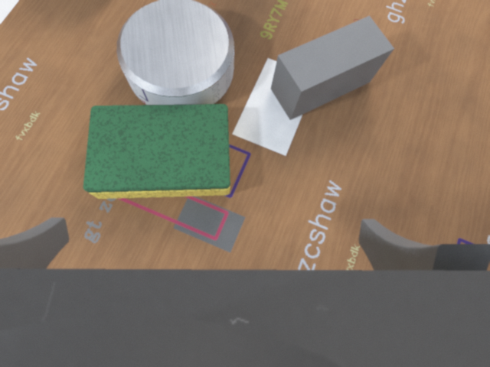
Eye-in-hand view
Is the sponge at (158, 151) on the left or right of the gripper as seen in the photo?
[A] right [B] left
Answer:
B
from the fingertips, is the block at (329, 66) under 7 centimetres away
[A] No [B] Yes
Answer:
A
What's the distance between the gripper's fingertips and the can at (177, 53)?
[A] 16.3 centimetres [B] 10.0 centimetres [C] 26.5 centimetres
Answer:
A
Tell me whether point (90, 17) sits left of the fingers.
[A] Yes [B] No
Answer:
A
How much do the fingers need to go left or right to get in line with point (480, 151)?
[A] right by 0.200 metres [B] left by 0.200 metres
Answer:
A
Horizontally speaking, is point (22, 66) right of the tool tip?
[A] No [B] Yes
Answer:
A
